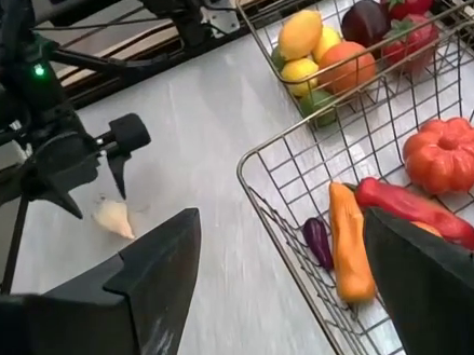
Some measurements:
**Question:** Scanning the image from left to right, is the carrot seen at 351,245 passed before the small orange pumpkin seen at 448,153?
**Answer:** Yes

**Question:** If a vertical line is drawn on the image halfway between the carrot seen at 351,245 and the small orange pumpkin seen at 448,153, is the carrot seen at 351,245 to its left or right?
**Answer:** Left

